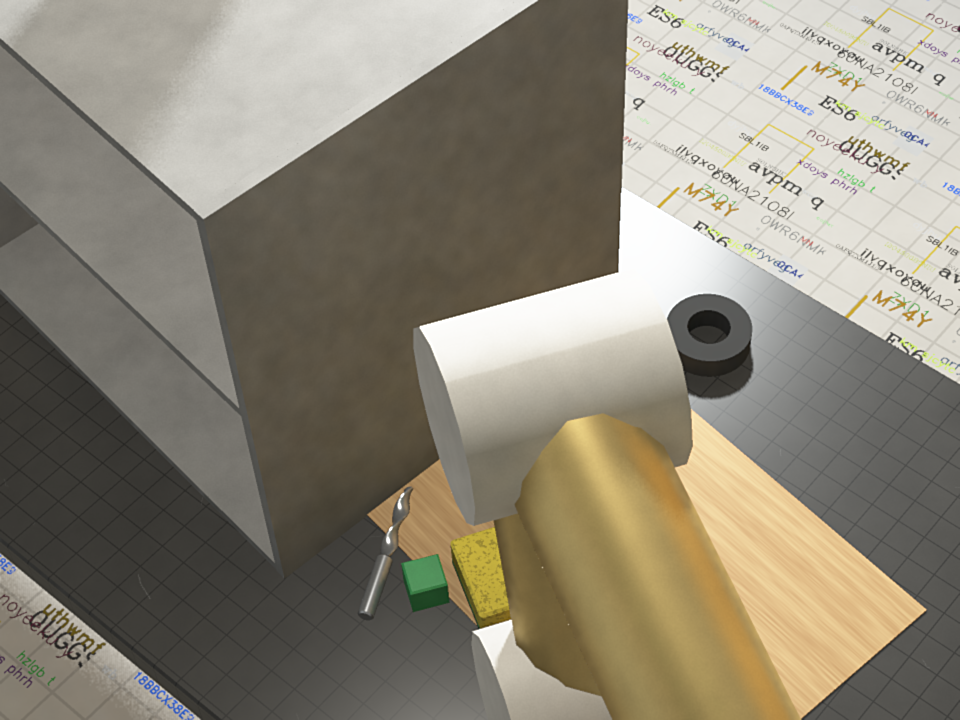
Please compute the straight-line distance between the block at (425, 583) and the spot at (53, 412). No need to be exact. Reply in plain English.

The distance of the block at (425, 583) from the spot at (53, 412) is about 1ft.

From the viewpoint of this shot, is the block at (425, 583) under 2ft away? True or false?

False.

what is distance of the spot at (31, 40) to the camera
No need to be exact. Reply in plain English.

The distance from the camera to the spot at (31, 40) is 4ft.

Can you tell me whether the spot at (349, 53) or the spot at (718, 377) is closer to the camera? Reply in plain English.

From the camera's viewpoint, the closer of the spot at (349, 53) and the spot at (718, 377) is the spot at (349, 53).

depth of the spot at (47, 318)
No need to be exact. Reply in plain English.

From where the picture was taken, the spot at (47, 318) is about 5ft away.

Which is nearer to us in this shot, the spot at (169, 321) or the spot at (53, 412)? Reply in plain English.

Looking at the spot at (169, 321) and the spot at (53, 412), what sits nearer the lens is the spot at (169, 321).

